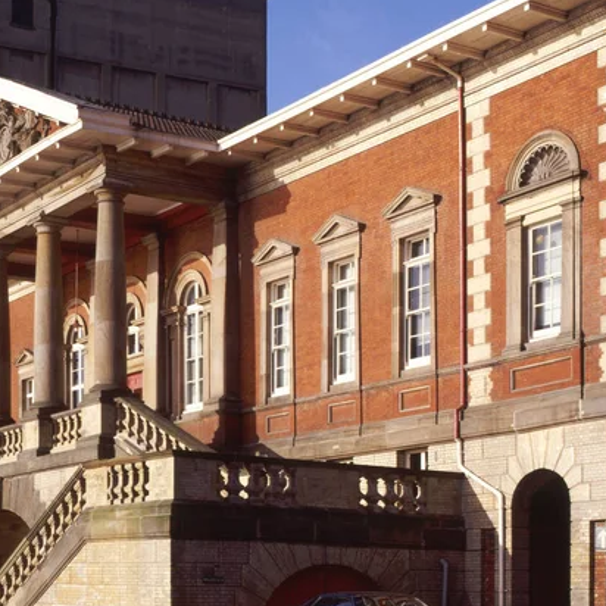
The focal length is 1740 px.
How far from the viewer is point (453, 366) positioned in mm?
31849

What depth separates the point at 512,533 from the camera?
30.2 meters

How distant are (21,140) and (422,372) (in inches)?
493

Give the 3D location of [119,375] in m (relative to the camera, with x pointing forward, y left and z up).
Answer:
(36.48, 3.83, -1.52)

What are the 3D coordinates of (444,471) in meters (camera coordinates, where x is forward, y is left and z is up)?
(31.49, -2.56, -3.04)

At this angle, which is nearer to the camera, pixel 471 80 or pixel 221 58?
pixel 471 80

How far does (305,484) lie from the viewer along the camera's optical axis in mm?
30114

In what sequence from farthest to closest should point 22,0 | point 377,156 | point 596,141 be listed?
point 22,0 > point 377,156 > point 596,141

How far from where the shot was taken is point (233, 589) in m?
28.8

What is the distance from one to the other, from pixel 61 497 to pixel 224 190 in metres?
9.86

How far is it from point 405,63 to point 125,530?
10.0 metres

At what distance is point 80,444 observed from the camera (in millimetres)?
36361

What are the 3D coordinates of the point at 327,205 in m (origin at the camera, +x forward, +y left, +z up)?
(36.06, -0.50, 2.03)

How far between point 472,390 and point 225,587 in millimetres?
5950

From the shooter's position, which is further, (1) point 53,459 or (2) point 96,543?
(1) point 53,459

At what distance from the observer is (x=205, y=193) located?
38.6 metres

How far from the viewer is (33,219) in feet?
131

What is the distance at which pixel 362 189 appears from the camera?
35.0 metres

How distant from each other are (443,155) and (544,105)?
9.97 feet

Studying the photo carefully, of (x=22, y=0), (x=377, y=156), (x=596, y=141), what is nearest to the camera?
(x=596, y=141)

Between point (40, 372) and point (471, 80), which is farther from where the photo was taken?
point (40, 372)

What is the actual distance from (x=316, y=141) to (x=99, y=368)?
21.6ft

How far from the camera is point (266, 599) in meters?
29.2
